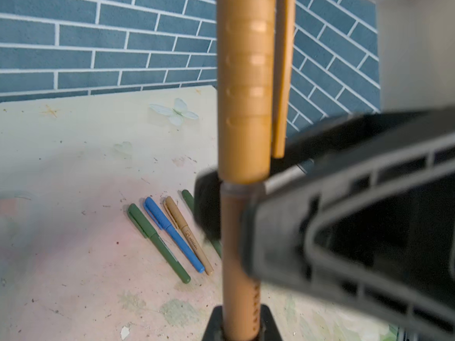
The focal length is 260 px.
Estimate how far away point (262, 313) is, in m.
0.086
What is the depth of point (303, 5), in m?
0.644
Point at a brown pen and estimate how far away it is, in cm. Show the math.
Pixel: (170, 205)
Endpoints: (165, 198), (210, 274)
Size in the image = sqrt((210 - 165)^2 + (274 - 198)^2) = 88 px
Actual size ≈ 13.1 cm
Depth = focal length * actual size / size in the image = 260 * 13.1 / 88 = 38.7 cm
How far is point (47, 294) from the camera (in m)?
0.279
